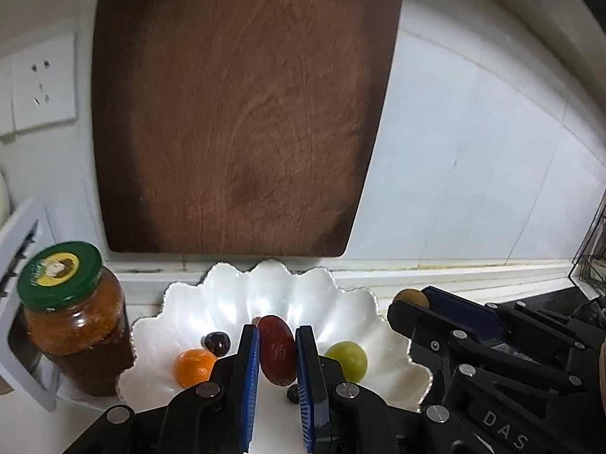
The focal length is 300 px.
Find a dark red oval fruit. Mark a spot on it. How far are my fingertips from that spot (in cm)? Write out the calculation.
Where the fingertips would meet: pixel (276, 335), depth ≈ 13.1 cm
Dark red oval fruit: pixel (277, 349), depth ≈ 12.0 cm
Forward = object depth − fingertip depth = 12.0 − 13.1 = -1.1 cm
Right of the fingertips ≈ 0.0 cm
Down from the fingertips ≈ 0.3 cm
Distance = √(forward² + right² + down²) = √((-1.1)² + 0.0² + 0.3²) = 1.1 cm
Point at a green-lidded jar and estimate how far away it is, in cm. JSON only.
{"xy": [76, 317], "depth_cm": 18.9}
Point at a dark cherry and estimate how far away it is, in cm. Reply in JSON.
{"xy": [216, 343], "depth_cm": 30.1}
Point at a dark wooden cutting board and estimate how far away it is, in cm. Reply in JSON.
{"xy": [242, 91], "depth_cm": 21.9}
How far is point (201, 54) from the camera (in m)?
0.19
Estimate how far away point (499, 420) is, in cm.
6.3
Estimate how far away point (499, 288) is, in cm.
48.1
